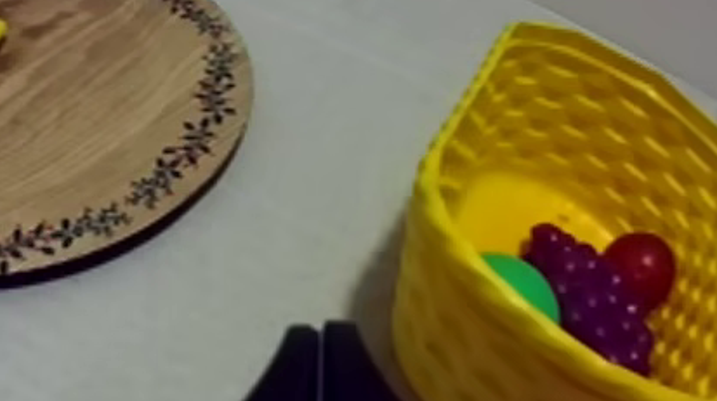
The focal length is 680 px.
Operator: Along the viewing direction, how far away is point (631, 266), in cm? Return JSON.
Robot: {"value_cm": 34.9}
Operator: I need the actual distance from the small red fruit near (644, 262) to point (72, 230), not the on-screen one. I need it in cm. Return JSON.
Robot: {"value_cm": 29.5}
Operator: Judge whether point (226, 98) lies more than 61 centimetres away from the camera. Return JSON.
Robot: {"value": false}
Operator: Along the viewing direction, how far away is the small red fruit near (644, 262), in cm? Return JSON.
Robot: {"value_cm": 34.9}
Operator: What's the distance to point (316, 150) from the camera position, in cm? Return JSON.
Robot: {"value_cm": 38.3}
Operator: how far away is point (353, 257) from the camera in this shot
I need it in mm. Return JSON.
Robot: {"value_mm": 339}
